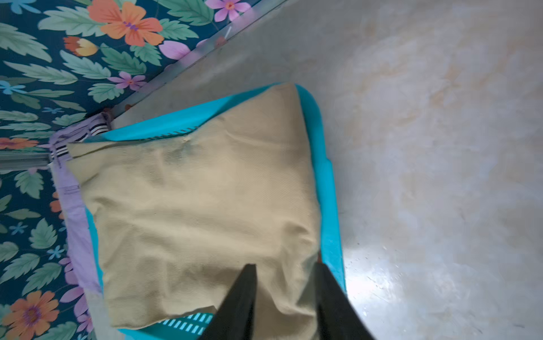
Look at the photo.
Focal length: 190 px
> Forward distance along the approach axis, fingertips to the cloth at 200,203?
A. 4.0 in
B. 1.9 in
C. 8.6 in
A. 4.0 in
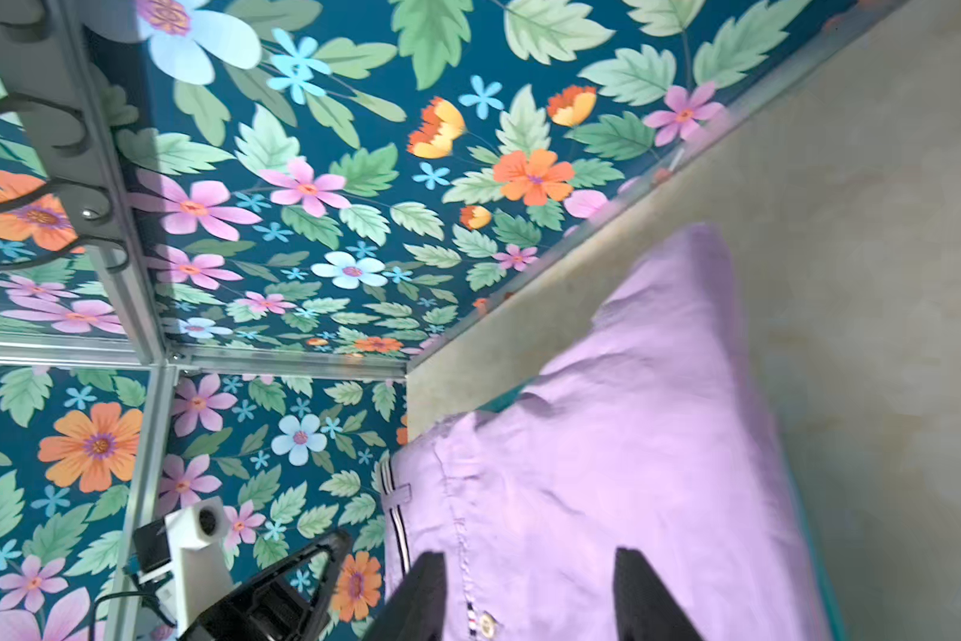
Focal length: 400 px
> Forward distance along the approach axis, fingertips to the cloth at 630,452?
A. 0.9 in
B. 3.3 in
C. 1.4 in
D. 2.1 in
B. 3.3 in
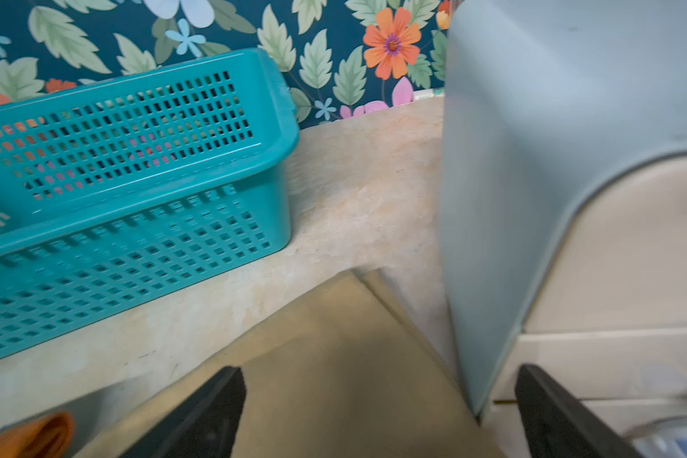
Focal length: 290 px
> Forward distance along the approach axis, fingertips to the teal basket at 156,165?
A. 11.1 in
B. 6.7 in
A. 11.1 in
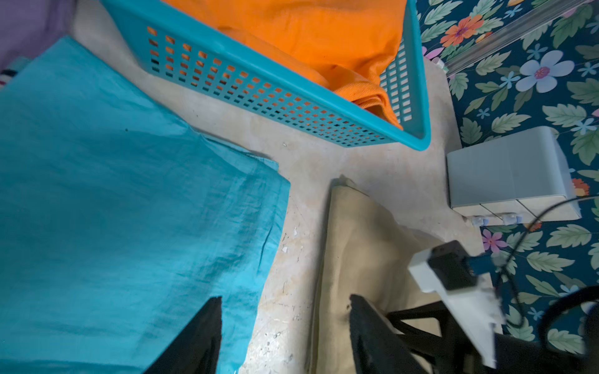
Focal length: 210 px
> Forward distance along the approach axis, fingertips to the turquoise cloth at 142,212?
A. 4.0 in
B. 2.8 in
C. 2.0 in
B. 2.8 in
